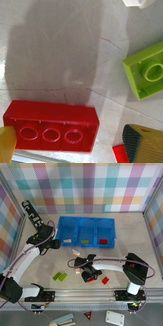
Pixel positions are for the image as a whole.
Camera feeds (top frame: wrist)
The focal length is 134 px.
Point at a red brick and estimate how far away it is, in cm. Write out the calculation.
Pixel: (51, 126)
Endpoints: (3, 123), (97, 130)
Size in pixels = sqrt((97 - 3)^2 + (130 - 123)^2) = 94 px
Real size ≈ 6.6 cm
Distance = focal length * real size / size in pixels = 134 * 6.6 / 94 = 9.4 cm
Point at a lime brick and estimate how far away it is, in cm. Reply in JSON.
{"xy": [155, 68], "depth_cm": 9.0}
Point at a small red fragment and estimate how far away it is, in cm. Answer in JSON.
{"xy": [119, 152], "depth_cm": 13.6}
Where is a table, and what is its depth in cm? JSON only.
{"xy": [45, 51], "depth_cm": 8.9}
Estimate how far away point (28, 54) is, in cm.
9.0
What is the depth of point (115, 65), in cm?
9.7
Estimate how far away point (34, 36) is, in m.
0.084
